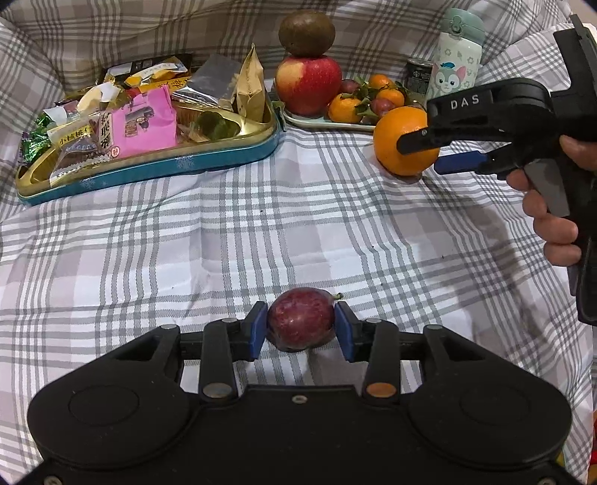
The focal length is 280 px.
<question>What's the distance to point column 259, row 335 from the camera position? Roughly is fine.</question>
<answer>11 centimeters</answer>
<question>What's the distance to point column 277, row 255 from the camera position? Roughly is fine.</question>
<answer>20 centimeters</answer>
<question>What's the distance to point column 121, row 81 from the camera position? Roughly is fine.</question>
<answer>26 centimeters</answer>
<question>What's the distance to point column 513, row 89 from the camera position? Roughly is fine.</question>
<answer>10 centimeters</answer>
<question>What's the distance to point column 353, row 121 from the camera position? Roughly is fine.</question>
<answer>29 centimeters</answer>
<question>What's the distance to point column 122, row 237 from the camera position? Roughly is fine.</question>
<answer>19 centimeters</answer>
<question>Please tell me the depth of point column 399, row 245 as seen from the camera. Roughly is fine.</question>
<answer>22 centimeters</answer>
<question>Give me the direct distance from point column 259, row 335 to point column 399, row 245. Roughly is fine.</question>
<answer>15 centimeters</answer>
